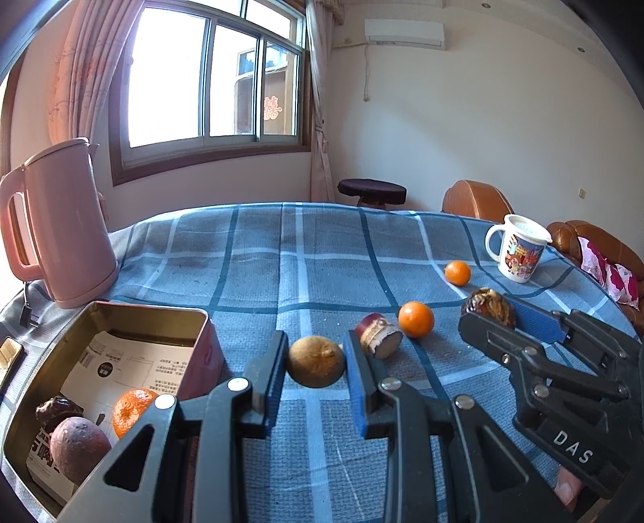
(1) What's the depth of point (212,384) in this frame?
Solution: 0.16 m.
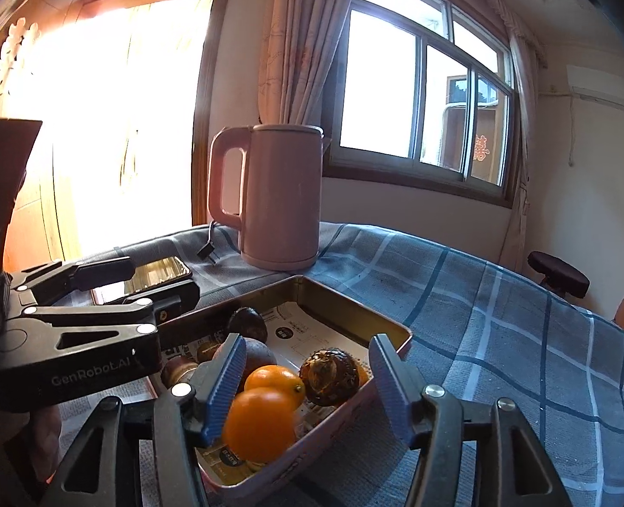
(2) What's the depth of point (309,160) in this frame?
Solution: 0.38 m.
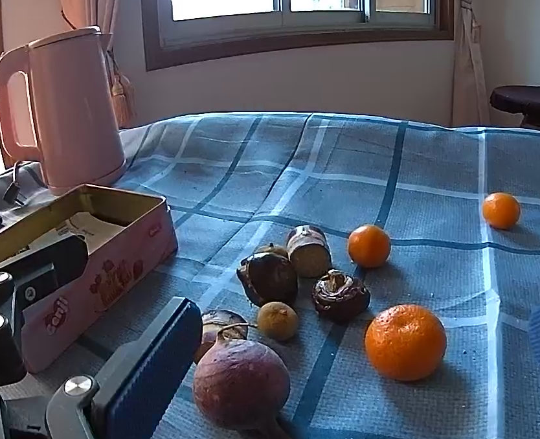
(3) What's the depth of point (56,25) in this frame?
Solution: 0.99 m.
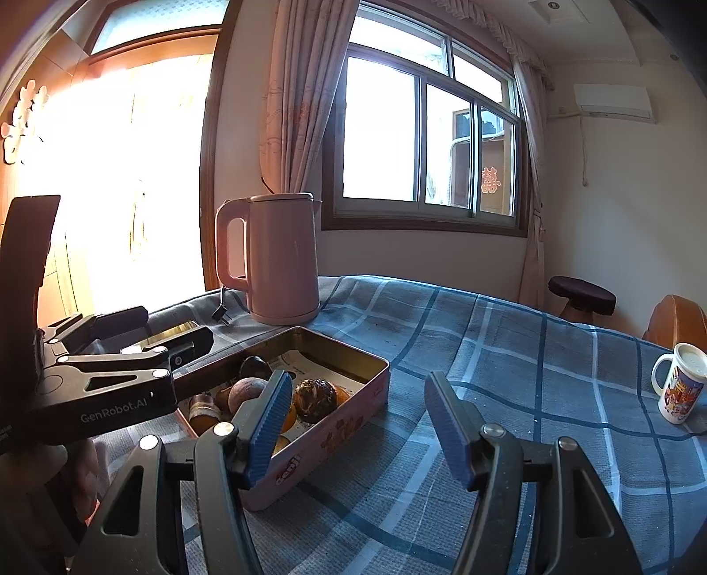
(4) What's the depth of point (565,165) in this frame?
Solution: 1.65 m.
